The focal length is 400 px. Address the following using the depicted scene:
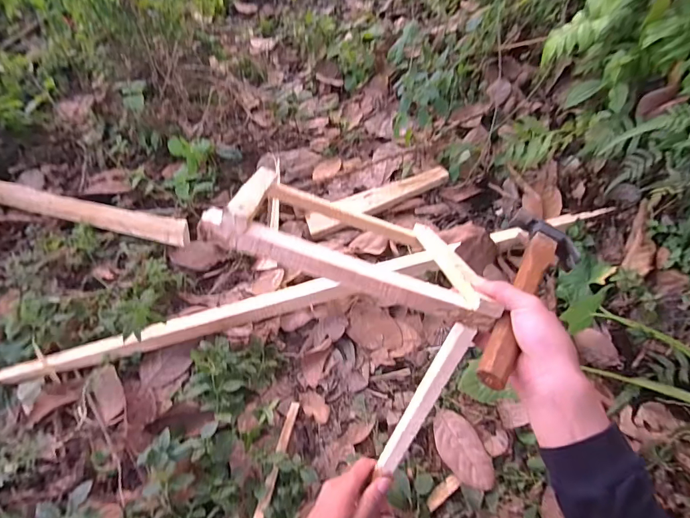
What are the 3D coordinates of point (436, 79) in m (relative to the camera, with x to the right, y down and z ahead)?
(0.217, -0.421, 0.951)

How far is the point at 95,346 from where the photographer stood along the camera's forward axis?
2.419 feet

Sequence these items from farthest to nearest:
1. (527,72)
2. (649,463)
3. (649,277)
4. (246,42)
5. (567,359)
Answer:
(246,42) → (527,72) → (649,277) → (649,463) → (567,359)

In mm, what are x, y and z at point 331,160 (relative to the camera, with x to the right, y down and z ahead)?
(-33, -256, 1061)

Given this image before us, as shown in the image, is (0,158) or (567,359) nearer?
(567,359)

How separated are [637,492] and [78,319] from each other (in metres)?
0.852

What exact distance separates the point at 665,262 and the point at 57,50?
1.638 meters

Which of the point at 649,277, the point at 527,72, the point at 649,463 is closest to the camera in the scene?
the point at 649,463

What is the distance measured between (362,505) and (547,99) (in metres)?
0.974

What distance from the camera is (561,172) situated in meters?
0.860

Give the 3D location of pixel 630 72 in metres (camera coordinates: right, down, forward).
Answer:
(0.507, -0.328, 0.702)

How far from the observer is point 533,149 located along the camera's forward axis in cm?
78.2

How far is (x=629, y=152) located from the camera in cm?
69.4

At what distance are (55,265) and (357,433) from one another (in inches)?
28.81

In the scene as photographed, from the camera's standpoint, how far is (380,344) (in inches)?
29.64

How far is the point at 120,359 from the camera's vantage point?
72.0 cm

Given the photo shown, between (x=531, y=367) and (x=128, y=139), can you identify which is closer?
(x=531, y=367)

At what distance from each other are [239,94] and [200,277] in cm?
49.0

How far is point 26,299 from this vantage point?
30.04 inches

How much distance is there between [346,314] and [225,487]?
35.6 cm

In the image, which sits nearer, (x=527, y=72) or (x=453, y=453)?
(x=453, y=453)

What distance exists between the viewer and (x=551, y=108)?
955mm

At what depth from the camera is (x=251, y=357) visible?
734mm
